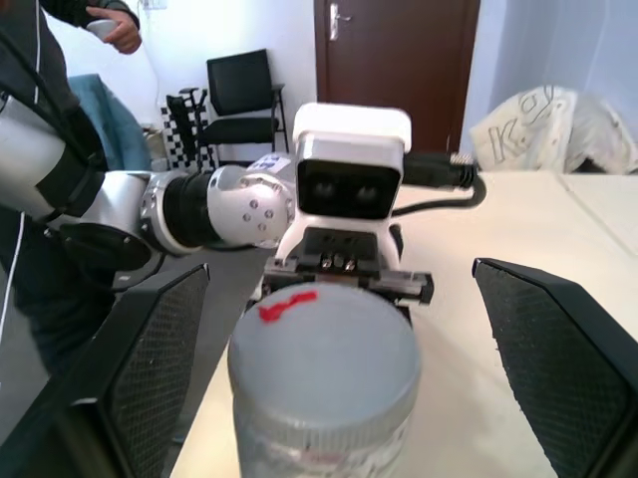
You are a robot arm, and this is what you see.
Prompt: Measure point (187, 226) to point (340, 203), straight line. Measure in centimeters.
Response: 15.7 cm

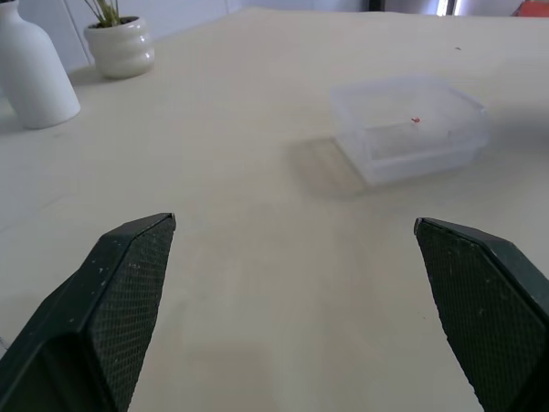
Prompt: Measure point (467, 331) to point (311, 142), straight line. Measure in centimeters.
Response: 27.9 cm

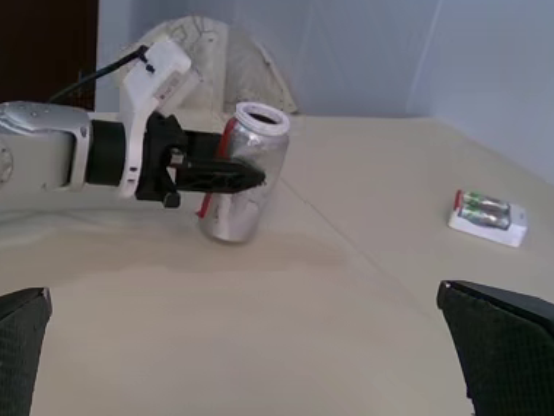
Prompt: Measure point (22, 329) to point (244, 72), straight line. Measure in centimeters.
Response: 135.3 cm

